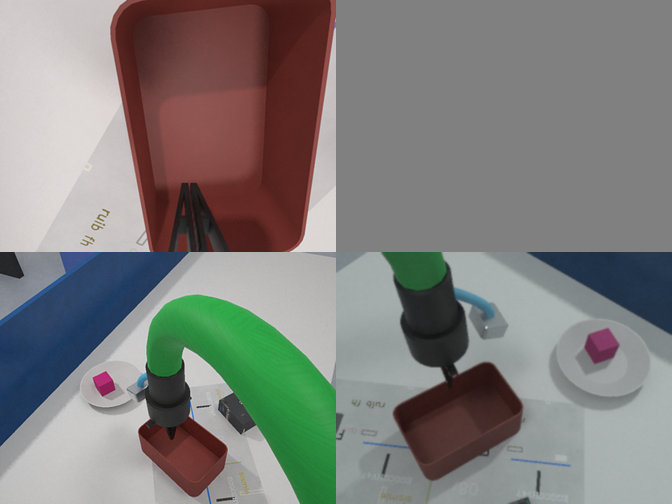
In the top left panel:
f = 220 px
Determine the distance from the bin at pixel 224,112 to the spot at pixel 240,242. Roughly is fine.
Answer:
114 mm.
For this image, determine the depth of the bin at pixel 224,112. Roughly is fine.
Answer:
212 mm.
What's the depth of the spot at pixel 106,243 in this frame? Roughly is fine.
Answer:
271 mm.
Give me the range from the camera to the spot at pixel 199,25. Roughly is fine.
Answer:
185 mm.
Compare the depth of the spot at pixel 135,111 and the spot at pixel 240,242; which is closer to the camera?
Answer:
The spot at pixel 135,111.
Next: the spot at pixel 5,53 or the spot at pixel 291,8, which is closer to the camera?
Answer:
The spot at pixel 291,8.
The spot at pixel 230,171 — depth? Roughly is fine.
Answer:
236 mm.
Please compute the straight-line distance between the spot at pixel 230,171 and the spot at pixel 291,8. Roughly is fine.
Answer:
153 mm.
